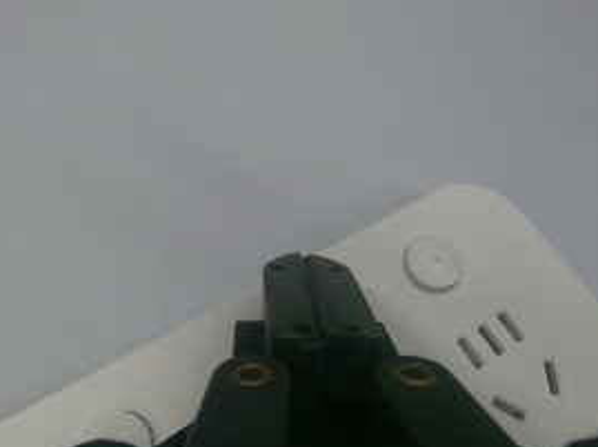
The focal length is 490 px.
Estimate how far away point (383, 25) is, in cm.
19.7
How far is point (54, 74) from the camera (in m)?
0.174
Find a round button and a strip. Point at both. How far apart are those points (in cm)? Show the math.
Round button: at (434, 263), depth ~ 11.9 cm
Strip: at (545, 310), depth ~ 11.9 cm
Difference in the image plane ~ 3.0 cm
Depth difference = 11.9 - 11.9 = 0.0 cm
Total distance = sqrt(difference in the image plane**2 + depth difference**2) = sqrt(3.0**2 + 0.0**2) = 3.0 cm
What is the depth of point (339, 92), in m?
0.181
